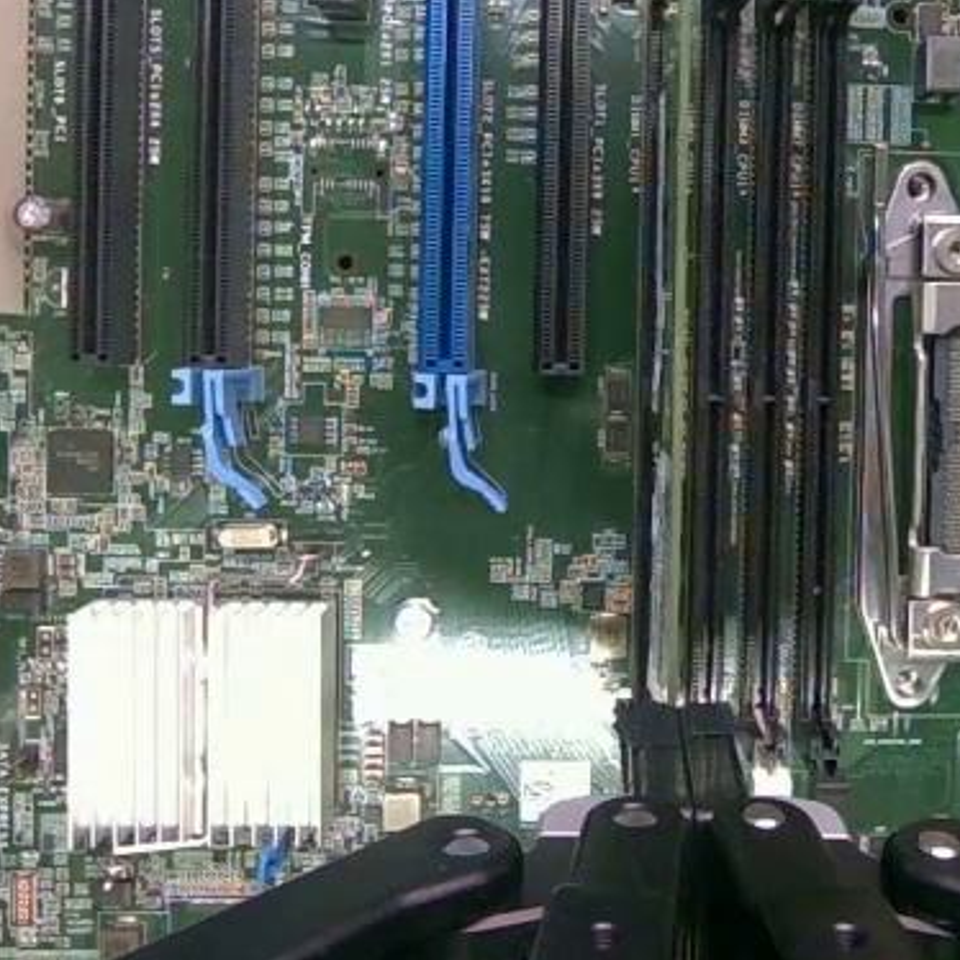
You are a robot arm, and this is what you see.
Taking the heatsink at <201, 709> as the fixed target, in which direction, right or left, must the motherboard at <491, 245> travel within the frame?
[a] left
[b] right
Answer:
[a]
Would the heatsink be too wide to fit between fingers spread 2.3 cm apart?
[a] Yes
[b] No
Answer:
[a]
Which is it in the photo: is the motherboard at <491, 245> up or down from the heatsink?
[a] down
[b] up
Answer:
[b]
